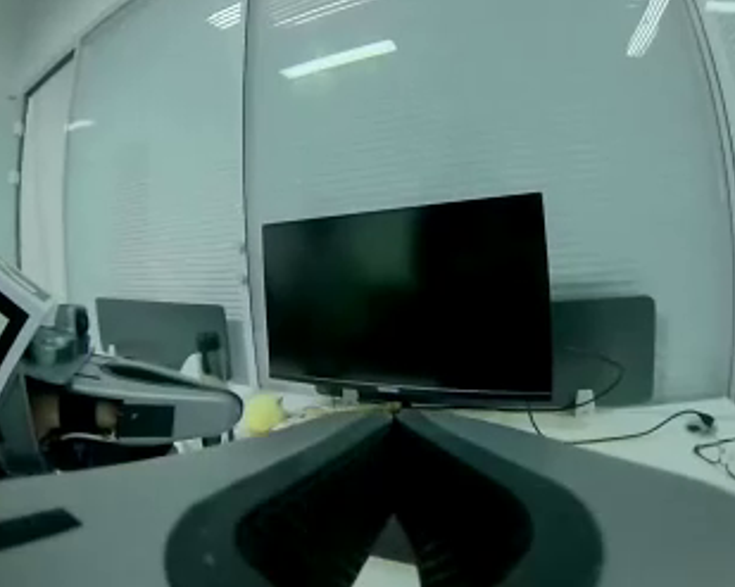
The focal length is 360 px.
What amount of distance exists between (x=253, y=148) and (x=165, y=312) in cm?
63.0

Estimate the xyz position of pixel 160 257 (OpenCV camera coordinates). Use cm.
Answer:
(-73.8, -11.1, 118.9)

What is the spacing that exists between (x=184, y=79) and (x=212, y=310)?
2.664 ft

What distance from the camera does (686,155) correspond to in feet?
1.851

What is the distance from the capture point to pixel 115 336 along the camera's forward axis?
1.313 meters

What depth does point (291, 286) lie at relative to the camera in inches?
31.31

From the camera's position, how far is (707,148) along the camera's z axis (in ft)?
1.771

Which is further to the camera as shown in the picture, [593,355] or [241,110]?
[241,110]

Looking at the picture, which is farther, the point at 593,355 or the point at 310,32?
the point at 310,32

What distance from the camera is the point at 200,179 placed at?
41.94 inches

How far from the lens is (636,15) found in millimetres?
539

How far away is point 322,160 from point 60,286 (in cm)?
165.3

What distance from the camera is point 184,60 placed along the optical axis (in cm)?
104.9

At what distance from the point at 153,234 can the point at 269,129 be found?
2.011 feet

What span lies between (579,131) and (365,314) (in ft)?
1.986

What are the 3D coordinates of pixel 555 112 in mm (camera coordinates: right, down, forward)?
(412, -388, 661)

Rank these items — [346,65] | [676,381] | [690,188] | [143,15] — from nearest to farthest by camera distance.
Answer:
1. [690,188]
2. [676,381]
3. [346,65]
4. [143,15]

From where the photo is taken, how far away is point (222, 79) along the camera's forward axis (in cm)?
98.8

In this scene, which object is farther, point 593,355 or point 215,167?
point 215,167

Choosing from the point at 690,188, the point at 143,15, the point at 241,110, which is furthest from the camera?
the point at 143,15

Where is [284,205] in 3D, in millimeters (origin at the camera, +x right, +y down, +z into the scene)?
(-232, -239, 960)

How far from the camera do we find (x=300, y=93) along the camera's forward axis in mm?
894

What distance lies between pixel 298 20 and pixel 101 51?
122.6cm
